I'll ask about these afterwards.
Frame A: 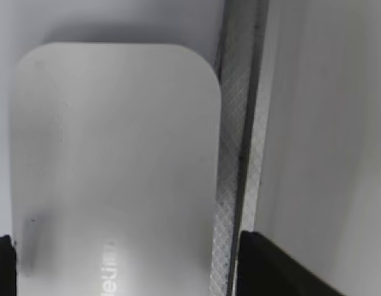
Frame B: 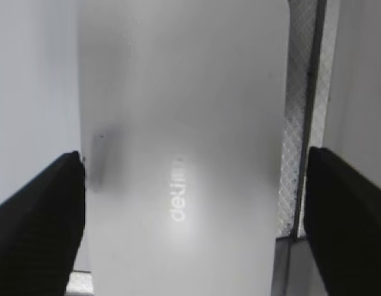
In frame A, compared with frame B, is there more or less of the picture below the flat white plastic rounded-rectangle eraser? less
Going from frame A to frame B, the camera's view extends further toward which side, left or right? left
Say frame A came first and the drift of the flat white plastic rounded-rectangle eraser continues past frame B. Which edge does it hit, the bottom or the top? the top
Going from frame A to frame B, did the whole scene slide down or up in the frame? up
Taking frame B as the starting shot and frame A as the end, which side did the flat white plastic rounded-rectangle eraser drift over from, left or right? right
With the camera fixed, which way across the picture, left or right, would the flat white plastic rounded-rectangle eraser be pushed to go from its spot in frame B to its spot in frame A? left
